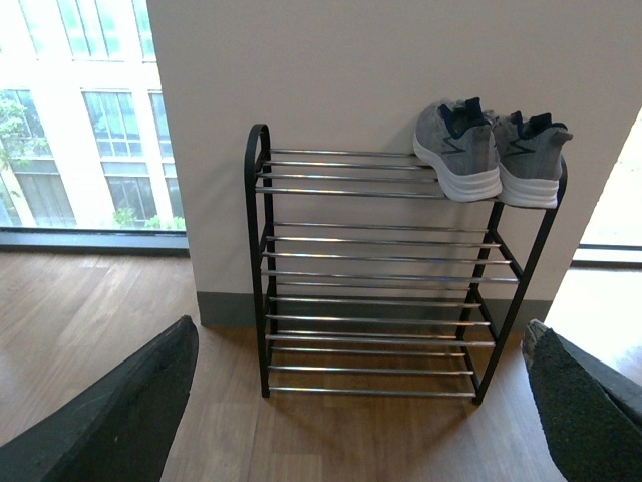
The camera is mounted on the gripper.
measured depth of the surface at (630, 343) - 93.8 cm
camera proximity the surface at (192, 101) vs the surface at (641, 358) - the surface at (192, 101)
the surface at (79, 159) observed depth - 127.0 cm
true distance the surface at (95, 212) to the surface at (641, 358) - 162.9 cm
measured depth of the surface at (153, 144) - 122.8 cm
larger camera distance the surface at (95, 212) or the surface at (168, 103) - the surface at (95, 212)
